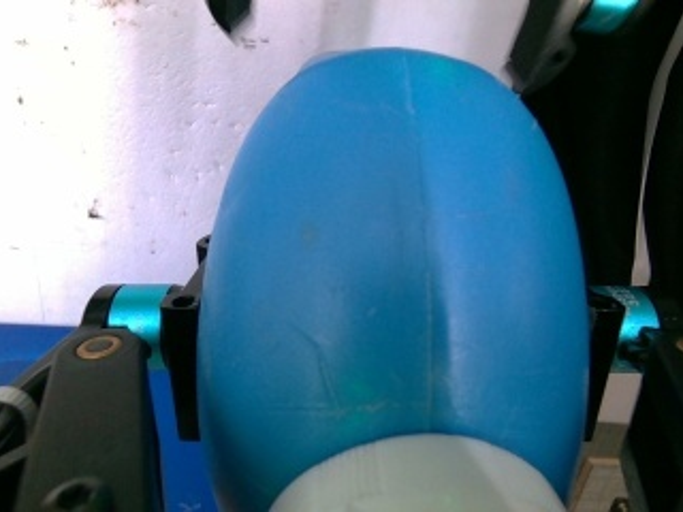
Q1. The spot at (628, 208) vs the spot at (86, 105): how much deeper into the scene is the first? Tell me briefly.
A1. Approximately 115 mm.

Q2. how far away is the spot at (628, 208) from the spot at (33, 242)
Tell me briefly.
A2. The distance is about 447 mm.

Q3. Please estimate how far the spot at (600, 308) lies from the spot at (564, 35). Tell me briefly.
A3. Best guess: 80 mm.

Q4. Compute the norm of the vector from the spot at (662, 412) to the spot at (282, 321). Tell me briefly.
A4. Roughly 57 mm.

